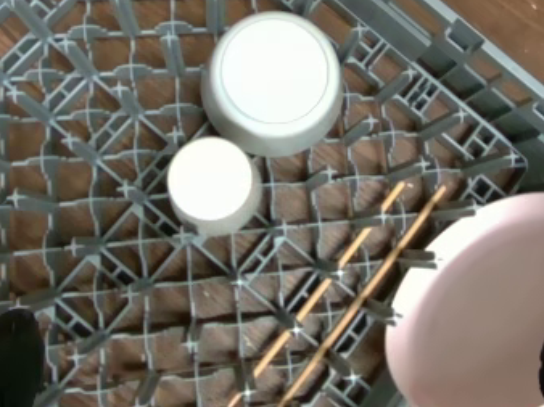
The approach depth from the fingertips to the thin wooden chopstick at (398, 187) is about 34.2 centimeters.
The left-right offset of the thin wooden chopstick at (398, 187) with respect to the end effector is 9.4 centimeters right.
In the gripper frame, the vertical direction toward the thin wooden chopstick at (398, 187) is down.
